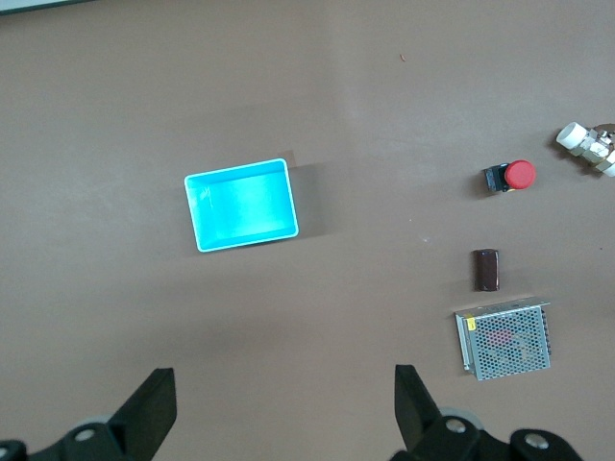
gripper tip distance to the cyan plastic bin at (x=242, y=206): 43.9 centimeters
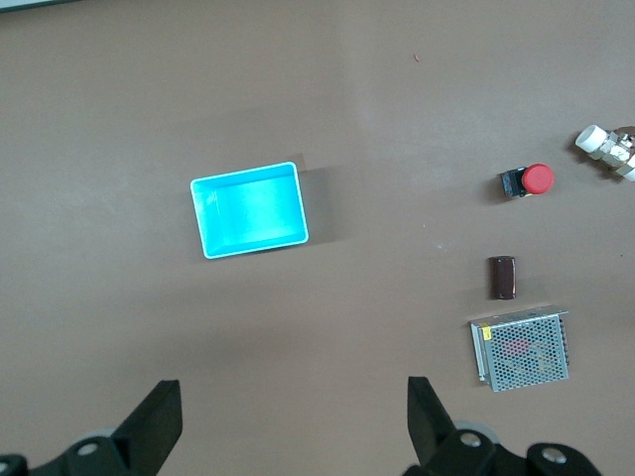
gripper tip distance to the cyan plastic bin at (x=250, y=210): 43.9 centimeters
